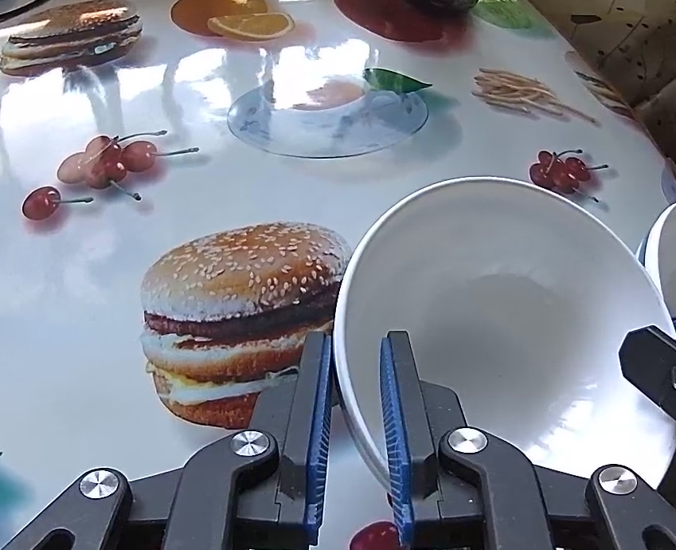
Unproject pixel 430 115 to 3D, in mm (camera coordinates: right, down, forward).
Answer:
(52, -89, 263)

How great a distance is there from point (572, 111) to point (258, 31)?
0.217 meters

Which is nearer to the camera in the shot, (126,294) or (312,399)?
(312,399)

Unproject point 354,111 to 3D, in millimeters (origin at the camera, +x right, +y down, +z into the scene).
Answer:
(9, -87, 252)

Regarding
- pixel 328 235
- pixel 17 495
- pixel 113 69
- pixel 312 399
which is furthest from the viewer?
pixel 113 69

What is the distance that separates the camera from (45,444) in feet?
0.483

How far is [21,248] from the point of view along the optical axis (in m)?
0.178

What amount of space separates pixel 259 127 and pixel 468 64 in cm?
15.6

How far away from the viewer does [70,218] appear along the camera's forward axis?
0.190 meters

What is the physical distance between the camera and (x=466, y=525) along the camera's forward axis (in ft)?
0.222

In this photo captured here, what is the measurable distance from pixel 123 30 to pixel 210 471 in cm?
27.7

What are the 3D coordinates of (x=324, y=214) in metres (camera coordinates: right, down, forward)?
(-0.006, -0.027, 0.217)

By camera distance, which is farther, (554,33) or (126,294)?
(554,33)

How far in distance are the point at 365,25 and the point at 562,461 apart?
0.924ft

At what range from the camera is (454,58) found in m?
0.296

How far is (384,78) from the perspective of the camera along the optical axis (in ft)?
0.889

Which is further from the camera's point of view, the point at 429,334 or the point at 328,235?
the point at 328,235

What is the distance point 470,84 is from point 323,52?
95 millimetres

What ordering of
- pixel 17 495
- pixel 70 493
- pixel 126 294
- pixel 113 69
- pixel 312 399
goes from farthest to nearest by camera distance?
pixel 113 69
pixel 126 294
pixel 17 495
pixel 312 399
pixel 70 493

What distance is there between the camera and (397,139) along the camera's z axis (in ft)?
0.815

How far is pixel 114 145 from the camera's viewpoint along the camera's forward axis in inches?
8.36

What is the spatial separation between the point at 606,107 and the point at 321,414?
32.8cm

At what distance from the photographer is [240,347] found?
18.1 centimetres
